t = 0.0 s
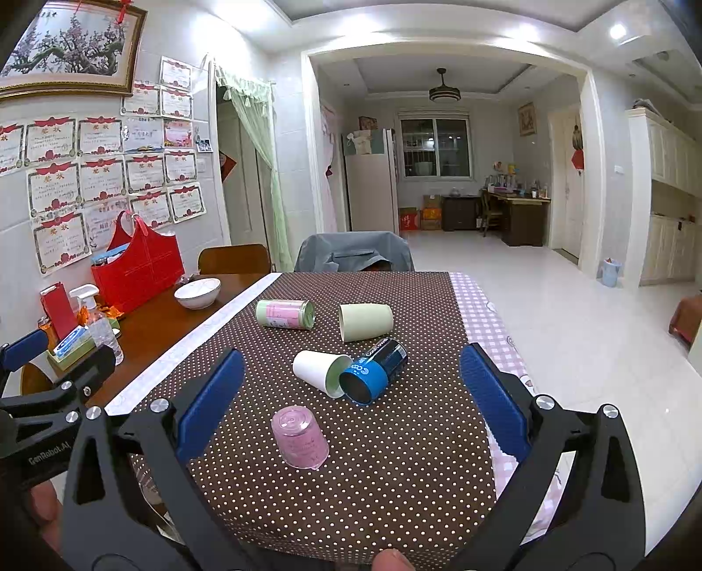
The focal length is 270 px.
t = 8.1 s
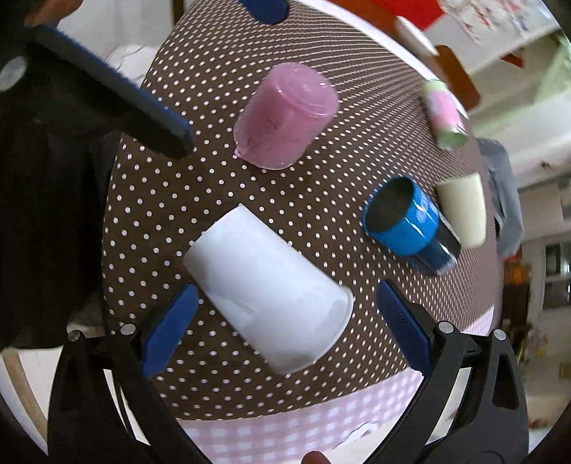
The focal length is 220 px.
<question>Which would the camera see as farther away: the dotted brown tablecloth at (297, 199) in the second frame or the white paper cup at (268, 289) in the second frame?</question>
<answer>dotted brown tablecloth</answer>
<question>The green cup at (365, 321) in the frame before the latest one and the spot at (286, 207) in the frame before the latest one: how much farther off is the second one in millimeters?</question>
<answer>1995</answer>
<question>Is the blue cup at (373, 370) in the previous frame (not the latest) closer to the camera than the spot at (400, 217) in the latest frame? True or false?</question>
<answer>false</answer>
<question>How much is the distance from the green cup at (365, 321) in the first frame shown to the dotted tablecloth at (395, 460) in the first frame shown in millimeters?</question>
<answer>289</answer>
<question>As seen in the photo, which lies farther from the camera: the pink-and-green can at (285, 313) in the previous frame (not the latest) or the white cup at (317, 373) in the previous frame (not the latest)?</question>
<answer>pink-and-green can</answer>
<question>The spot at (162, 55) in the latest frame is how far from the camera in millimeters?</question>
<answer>142</answer>
